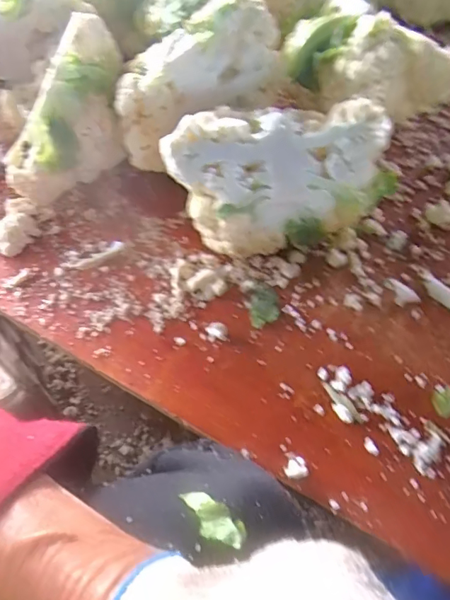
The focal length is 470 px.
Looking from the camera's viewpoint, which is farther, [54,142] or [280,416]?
[54,142]

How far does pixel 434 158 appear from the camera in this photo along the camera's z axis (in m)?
0.485

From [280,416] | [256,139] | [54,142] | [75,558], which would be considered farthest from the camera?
[54,142]

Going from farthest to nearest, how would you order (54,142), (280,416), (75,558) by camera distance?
(54,142) → (280,416) → (75,558)

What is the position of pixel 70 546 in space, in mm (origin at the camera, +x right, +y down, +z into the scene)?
(-62, 100, 190)

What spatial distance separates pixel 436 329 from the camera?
374 mm

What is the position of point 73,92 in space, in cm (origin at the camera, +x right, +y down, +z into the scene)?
(-13.3, -18.3, 41.6)

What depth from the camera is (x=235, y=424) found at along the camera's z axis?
0.336m

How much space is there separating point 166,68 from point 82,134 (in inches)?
3.72

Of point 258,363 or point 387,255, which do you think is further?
point 387,255

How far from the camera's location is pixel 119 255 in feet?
1.390

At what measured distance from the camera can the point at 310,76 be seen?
1.483 feet

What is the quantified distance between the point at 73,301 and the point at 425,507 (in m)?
0.305

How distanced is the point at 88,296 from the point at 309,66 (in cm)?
29.8

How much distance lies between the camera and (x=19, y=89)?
0.479m

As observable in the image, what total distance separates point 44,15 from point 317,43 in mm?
285

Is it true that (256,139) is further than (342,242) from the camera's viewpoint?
No

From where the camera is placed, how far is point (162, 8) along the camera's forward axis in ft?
1.484

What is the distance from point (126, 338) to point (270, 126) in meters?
0.205

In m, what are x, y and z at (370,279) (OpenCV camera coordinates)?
(0.124, -0.018, 0.401)

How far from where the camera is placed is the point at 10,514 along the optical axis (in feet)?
0.664

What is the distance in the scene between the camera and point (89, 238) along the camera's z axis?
0.441 metres

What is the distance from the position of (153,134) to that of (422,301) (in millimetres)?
275
